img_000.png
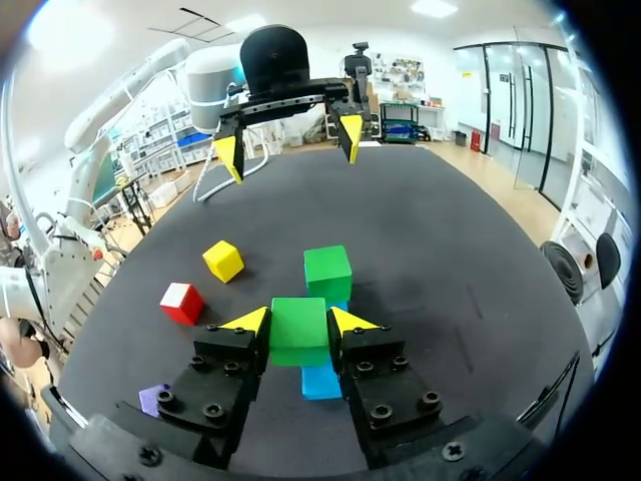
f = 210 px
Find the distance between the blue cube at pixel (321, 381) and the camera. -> 0.10 metres
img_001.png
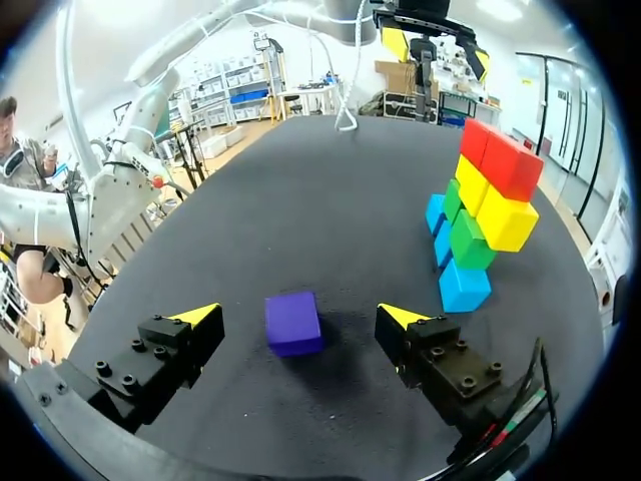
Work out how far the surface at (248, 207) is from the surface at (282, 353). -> 0.18 metres
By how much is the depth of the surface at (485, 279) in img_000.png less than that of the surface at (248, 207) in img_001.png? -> 0.09 metres
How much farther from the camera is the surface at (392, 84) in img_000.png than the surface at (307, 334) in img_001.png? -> 3.13 metres
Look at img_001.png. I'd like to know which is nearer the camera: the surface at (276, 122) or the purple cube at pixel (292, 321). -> the purple cube at pixel (292, 321)
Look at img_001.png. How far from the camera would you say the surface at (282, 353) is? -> 0.11 metres
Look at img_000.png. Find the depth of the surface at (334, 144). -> 3.43 metres
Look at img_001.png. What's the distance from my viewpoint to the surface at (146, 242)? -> 0.22 metres
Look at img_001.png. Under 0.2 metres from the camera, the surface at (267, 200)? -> no
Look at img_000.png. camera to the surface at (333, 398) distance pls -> 0.11 metres
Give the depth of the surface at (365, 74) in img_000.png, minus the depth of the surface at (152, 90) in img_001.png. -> 1.39 metres
